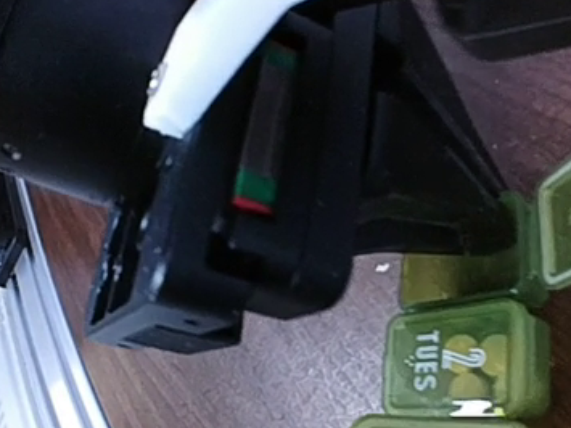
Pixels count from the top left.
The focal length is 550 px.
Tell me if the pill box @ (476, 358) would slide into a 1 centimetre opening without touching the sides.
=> No
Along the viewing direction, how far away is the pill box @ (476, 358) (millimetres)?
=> Looks like 128 millimetres.
